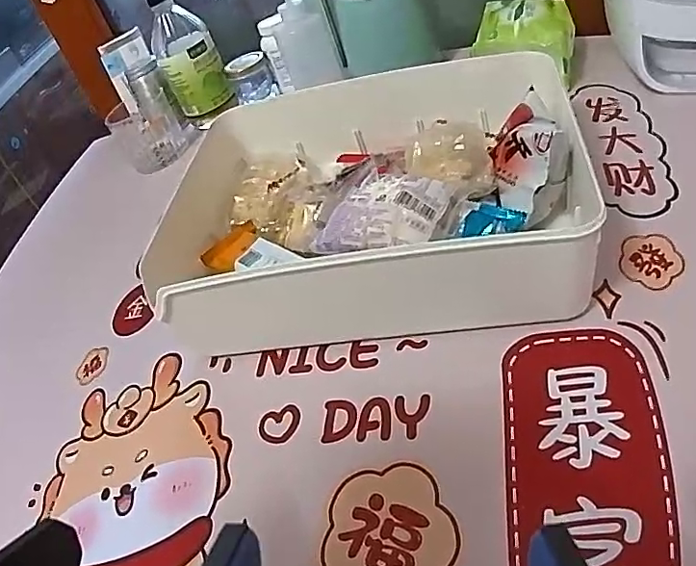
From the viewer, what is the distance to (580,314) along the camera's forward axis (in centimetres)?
37.0

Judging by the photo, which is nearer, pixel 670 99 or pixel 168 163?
pixel 670 99

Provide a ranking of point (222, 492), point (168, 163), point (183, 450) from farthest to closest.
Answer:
point (168, 163) > point (183, 450) > point (222, 492)

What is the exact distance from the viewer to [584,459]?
1.000ft

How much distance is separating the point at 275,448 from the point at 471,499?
135 millimetres

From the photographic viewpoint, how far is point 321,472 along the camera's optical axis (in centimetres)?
35.3

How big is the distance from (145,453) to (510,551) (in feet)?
0.887

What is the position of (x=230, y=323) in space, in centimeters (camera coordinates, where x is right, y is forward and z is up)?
(-8.3, 41.1, -2.8)

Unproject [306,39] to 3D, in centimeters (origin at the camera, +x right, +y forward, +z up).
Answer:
(-5.2, 65.6, 29.0)

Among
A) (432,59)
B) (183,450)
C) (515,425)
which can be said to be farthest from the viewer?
(432,59)

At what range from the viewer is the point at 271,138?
0.569m

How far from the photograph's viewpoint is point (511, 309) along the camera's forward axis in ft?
1.210

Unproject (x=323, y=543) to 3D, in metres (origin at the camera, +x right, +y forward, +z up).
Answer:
(-0.016, 0.318, -0.150)

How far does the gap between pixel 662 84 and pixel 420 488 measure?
47.8 centimetres

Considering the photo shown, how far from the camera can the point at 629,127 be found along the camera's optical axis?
505 mm

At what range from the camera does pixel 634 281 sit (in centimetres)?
38.2

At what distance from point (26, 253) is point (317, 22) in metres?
0.469

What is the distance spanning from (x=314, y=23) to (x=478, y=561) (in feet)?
1.951

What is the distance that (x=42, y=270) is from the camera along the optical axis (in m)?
0.657

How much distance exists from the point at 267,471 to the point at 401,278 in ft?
0.494

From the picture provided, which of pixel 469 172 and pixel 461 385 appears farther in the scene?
pixel 469 172

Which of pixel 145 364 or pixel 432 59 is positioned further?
pixel 432 59

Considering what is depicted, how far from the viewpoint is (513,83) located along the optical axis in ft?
1.623
